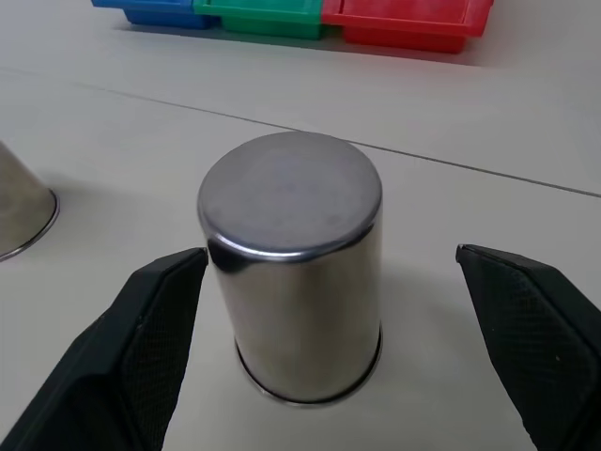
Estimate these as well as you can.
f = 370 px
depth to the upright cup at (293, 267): 84 millimetres
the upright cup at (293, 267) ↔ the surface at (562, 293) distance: 53 millimetres
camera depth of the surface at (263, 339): 108 millimetres
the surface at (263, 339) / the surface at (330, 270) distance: 35 millimetres
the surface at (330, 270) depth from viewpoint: 88 millimetres
